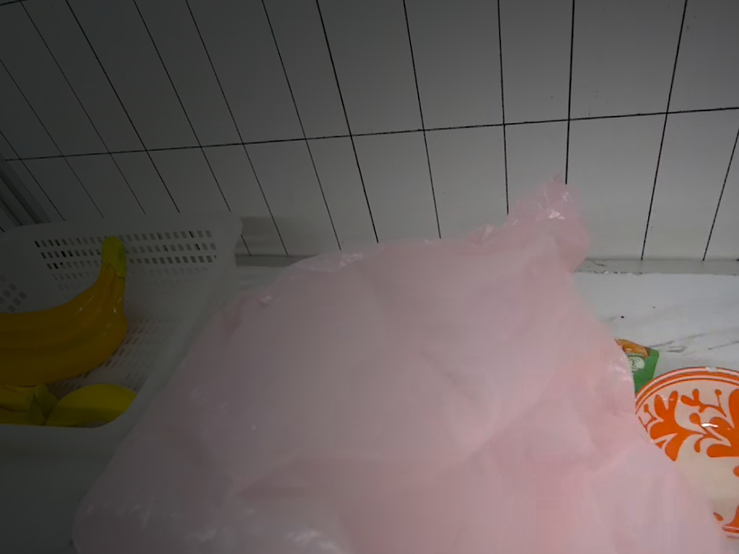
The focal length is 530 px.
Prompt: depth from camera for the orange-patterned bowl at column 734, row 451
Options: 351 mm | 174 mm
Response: 351 mm

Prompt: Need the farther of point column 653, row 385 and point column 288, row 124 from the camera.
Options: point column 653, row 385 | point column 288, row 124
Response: point column 288, row 124

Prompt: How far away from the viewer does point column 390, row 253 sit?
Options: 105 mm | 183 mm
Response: 183 mm

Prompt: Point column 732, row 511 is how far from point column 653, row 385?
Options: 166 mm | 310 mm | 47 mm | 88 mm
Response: 88 mm

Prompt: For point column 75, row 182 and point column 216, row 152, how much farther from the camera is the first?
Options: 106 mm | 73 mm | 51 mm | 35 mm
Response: 106 mm

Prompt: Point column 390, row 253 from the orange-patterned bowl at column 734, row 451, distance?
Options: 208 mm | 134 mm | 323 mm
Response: 323 mm

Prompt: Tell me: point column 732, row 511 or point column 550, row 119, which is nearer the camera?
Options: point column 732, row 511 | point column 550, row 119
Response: point column 732, row 511

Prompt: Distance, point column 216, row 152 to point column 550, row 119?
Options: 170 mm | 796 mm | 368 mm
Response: 368 mm

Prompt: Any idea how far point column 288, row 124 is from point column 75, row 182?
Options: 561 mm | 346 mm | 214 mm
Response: 346 mm

